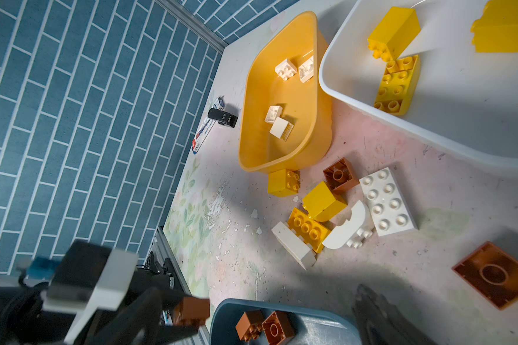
> from the fingertips, is the white tub seen at (468, 113) under 10 cm away
No
> quick check: the yellow tub seen at (267, 154) left or right of the tool tip
Right
